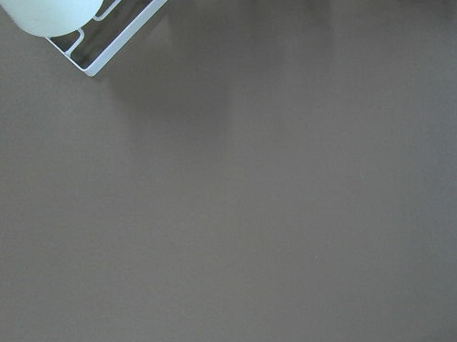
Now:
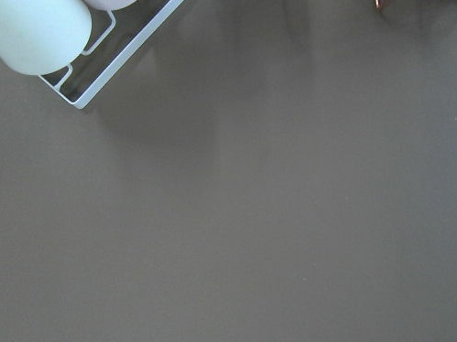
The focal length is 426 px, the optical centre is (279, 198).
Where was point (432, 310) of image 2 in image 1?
[446, 293]
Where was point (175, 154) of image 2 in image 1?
[188, 125]
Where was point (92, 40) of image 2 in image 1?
[105, 5]
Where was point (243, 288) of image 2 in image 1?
[253, 264]
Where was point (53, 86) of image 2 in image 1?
[64, 51]
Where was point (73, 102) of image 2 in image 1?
[84, 69]
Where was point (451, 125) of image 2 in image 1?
out of view
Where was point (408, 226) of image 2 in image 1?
[424, 207]
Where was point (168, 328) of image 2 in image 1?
[176, 303]
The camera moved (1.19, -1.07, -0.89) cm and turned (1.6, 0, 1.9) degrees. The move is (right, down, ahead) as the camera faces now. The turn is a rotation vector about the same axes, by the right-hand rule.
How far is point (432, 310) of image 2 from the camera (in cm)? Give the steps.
Same point in image 1: (446, 293)
Lens distortion: small
Without the rotation = (446, 293) rotated by (-1.6, 0, -1.9) degrees = (450, 300)
Disparity in x = 450 − 432 = 18 px
Pixels from centre = 450 − 279 = 171 px
Depth = (focal length × move right − pixels from centre × move ahead) ÷ disparity = (426 × 1.19 − 171 × (-0.89)) ÷ 18 = (506.94 − (-152.19)) ÷ 18 = 659.13 ÷ 18 = 36.6 cm
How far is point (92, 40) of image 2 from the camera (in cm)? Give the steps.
Same point in image 1: (105, 5)
Lens distortion: small
Without the rotation = (105, 5) rotated by (-1.6, 0, -1.9) degrees = (101, 25)
Disparity in y = 25 − 40 = -15 px
Pixels from centre = 25 − 198 = -173 px
Depth = (focal length × move down − pixels from centre × move ahead) ÷ disparity = (426 × (-1.07) − (-173) × (-0.89)) ÷ (-15) = (-455.82 − 153.97) ÷ (-15) = -609.79 ÷ (-15) = 40.7 cm
